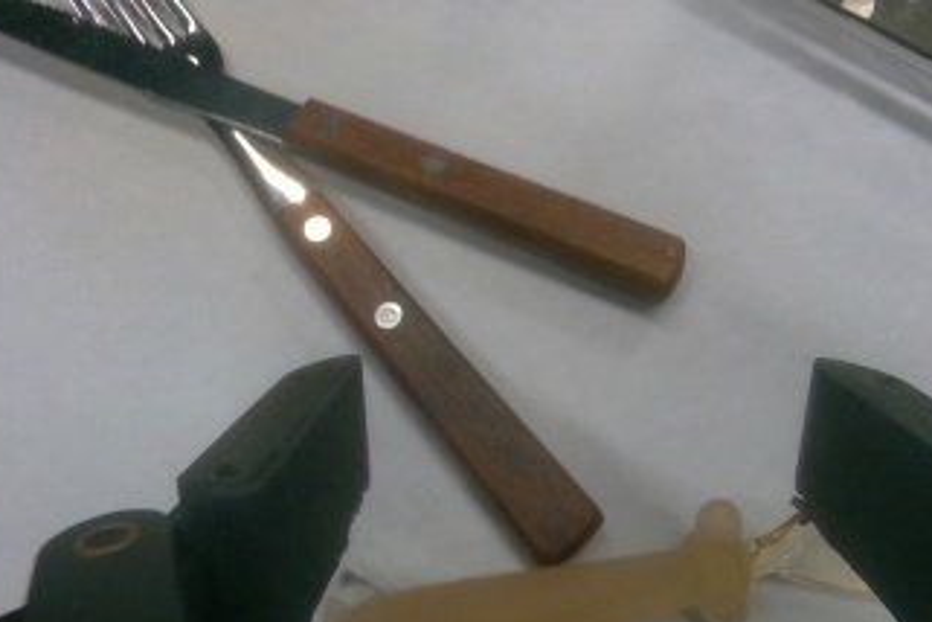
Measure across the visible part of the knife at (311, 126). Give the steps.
Physical span ≈ 1.3 cm
Endpoints: (300, 155), (320, 103)
Span in pixels = sqrt((320 - 300)^2 + (155 - 103)^2) = 56 px
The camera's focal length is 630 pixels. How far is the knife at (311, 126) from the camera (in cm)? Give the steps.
Distance = focal length * physical span / span in pixels = 630 * 1.3 / 56 = 14.6 cm
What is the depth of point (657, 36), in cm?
17.6
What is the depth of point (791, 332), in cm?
15.0
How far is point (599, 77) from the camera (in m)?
0.171
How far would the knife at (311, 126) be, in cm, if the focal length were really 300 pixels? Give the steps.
Distance = focal length * physical span / span in pixels = 300 * 1.3 / 56 = 7.0 cm
